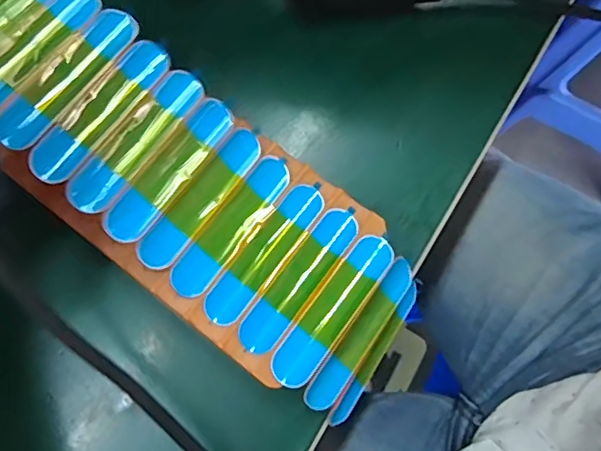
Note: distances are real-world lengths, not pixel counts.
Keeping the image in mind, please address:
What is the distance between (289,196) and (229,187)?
0.02m

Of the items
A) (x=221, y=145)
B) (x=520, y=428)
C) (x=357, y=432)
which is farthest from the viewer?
(x=357, y=432)

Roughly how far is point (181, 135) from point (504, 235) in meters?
0.34

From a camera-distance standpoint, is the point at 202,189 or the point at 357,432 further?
the point at 357,432

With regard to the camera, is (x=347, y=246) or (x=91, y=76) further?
(x=347, y=246)

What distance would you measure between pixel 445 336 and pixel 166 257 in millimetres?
363

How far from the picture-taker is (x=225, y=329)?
190 mm

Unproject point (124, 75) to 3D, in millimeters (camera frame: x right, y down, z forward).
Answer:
(-62, -53, 183)

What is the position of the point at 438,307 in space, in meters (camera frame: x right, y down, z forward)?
(0.119, 0.072, 0.495)

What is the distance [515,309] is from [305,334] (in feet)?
0.97

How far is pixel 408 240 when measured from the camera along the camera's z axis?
8.75 inches

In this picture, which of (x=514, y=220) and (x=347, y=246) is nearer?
(x=347, y=246)

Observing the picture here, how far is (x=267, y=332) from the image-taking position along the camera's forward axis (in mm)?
191

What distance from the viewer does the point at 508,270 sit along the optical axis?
449mm

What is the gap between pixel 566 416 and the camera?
0.33 metres

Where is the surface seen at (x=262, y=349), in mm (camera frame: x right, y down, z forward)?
(-14, 43, 190)

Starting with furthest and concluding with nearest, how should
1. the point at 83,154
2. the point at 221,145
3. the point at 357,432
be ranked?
the point at 357,432
the point at 221,145
the point at 83,154

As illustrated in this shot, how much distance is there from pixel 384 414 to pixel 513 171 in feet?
0.80

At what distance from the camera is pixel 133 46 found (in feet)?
0.60

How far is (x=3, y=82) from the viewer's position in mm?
168

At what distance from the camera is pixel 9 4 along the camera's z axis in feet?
0.56

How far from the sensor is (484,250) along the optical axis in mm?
467

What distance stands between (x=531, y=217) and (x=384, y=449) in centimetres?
21.6
